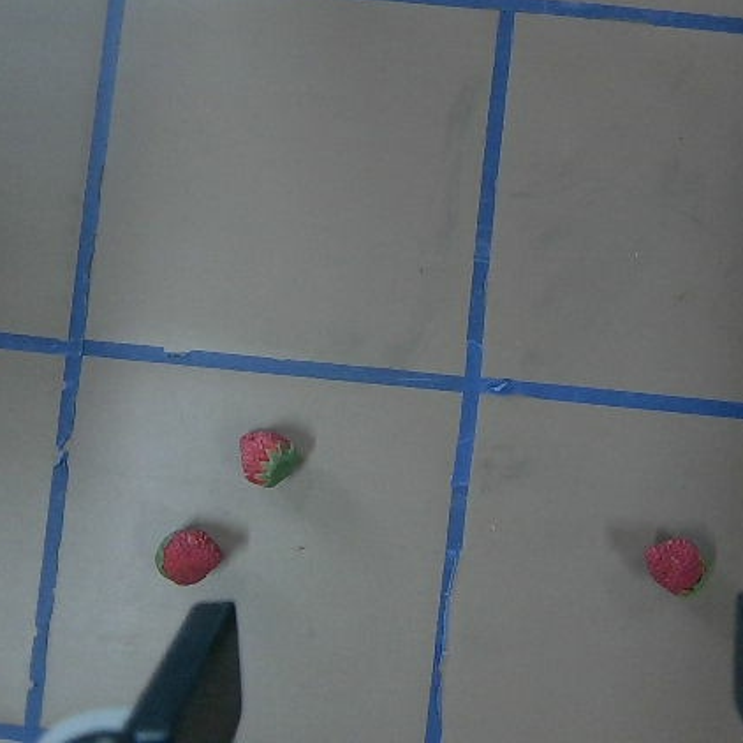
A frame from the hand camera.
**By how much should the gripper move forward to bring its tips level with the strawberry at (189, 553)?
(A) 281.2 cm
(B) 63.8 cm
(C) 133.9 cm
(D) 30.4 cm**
(D)

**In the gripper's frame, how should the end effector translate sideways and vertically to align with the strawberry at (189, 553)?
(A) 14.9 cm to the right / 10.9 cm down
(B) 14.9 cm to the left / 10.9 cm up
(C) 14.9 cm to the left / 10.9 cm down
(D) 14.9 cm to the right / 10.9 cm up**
(C)

